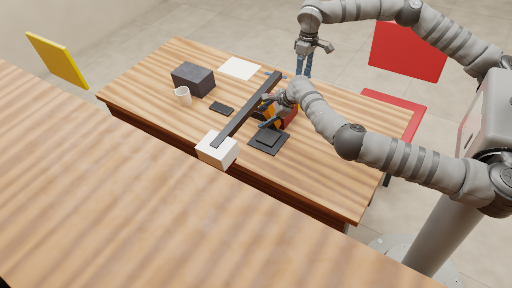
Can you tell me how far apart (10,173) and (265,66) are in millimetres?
1469

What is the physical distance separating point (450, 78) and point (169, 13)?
3.27 m

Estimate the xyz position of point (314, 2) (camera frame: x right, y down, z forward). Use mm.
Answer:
(192, -464, 1093)

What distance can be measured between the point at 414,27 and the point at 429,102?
185.1cm

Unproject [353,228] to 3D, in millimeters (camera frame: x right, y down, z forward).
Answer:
(609, 528, 2080)

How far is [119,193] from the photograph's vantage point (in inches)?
26.69

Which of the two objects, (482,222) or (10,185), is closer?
(10,185)

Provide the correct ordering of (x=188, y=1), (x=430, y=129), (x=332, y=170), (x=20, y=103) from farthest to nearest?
(x=188, y=1) > (x=430, y=129) > (x=332, y=170) > (x=20, y=103)

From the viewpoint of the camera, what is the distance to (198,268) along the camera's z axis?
0.56 meters

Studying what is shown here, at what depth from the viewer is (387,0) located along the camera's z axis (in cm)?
109.9

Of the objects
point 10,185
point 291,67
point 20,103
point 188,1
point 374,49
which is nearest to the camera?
point 10,185

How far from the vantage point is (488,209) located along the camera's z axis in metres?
0.80

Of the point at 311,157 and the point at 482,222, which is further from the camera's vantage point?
the point at 482,222

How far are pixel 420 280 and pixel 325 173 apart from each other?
2.987 ft

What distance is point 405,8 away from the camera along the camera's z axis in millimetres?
1097

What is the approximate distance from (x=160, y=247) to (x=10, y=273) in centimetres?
26.4

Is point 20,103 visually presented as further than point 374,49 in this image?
No

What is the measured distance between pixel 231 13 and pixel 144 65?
7.574ft

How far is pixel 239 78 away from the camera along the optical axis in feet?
6.26

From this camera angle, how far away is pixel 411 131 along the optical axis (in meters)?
1.98

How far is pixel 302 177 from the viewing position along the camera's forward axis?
1.42 metres

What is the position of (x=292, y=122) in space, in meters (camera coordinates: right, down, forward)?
(0.180, -0.106, 1.644)

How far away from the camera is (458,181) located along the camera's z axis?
2.588 feet
